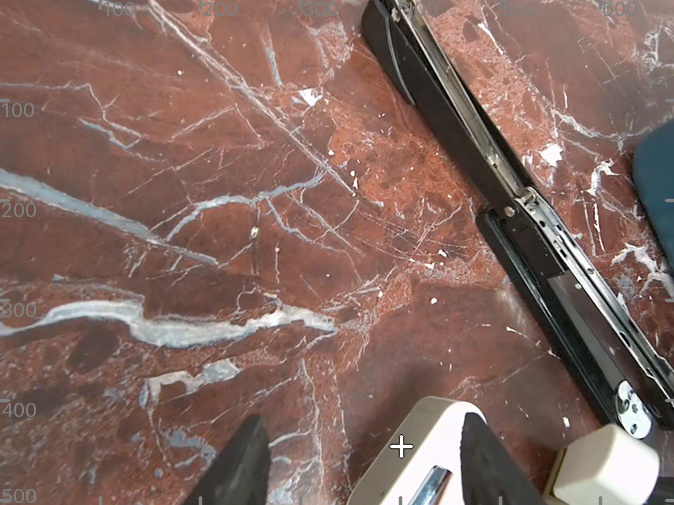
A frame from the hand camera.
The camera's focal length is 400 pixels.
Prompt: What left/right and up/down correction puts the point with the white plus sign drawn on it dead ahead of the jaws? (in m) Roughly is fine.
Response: Right 0.02 m, down 0.07 m

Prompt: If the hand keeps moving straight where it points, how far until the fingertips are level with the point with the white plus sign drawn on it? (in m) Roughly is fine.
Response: About 0.05 m

